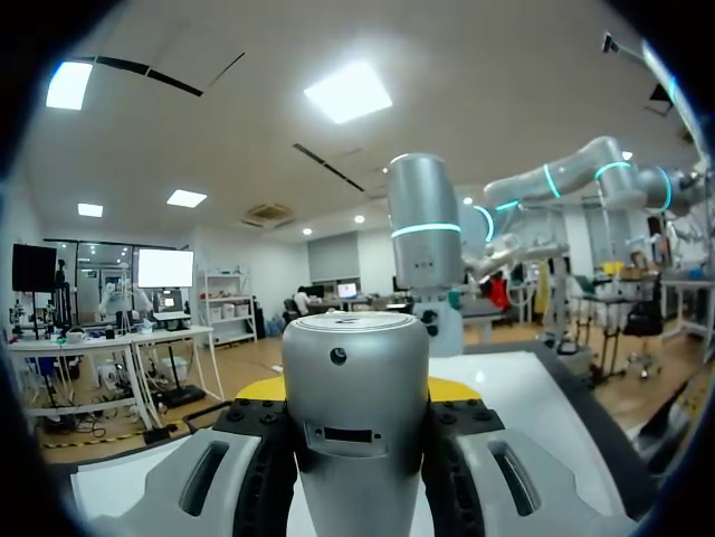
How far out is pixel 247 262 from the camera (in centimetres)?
496.1

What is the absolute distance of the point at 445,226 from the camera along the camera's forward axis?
290mm

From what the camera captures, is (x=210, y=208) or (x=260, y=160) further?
(x=210, y=208)

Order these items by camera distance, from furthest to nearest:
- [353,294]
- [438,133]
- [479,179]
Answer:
[353,294] > [479,179] > [438,133]

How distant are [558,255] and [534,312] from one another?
3.171 m

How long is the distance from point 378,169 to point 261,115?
71.74 inches

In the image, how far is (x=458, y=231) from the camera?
303mm

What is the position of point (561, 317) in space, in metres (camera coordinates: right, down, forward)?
(1.871, 0.384, 1.631)

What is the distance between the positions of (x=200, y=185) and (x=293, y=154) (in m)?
1.526

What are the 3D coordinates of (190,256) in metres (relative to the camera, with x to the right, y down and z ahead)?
(-1.717, -0.195, 1.900)

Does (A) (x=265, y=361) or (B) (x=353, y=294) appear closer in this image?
(A) (x=265, y=361)

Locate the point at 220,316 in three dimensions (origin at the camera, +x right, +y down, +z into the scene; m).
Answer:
(-2.805, 0.781, 4.026)

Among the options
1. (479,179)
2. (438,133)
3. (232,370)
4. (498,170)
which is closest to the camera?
(438,133)

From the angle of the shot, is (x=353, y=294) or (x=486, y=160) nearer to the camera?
(x=486, y=160)

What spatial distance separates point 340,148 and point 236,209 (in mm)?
2440

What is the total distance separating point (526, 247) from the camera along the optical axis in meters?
1.609

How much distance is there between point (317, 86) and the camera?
1.433 meters

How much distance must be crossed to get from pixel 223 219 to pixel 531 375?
5086mm

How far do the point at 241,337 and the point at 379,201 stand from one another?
150.83 inches

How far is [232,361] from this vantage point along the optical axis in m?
3.035

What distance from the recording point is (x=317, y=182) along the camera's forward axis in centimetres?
334.2

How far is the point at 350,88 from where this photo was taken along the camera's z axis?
149.8cm

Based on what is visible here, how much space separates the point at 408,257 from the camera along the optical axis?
0.301m
